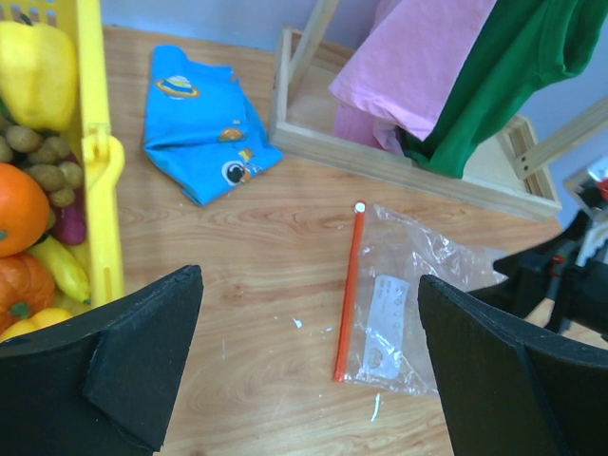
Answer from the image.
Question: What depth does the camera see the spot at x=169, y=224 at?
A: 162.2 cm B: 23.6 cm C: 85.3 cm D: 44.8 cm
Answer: D

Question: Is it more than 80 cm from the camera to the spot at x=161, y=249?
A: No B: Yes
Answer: A

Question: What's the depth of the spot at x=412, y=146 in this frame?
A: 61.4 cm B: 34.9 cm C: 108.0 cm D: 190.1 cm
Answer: A

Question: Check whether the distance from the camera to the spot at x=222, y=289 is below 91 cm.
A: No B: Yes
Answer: B

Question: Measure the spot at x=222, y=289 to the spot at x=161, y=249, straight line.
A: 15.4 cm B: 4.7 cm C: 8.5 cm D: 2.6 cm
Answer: C

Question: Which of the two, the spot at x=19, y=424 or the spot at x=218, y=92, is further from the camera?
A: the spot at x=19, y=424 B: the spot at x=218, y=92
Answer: B

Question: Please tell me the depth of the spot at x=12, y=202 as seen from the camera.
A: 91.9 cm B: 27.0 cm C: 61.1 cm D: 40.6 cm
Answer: B

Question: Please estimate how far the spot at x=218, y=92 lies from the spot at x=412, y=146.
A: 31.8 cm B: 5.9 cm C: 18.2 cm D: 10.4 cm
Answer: A

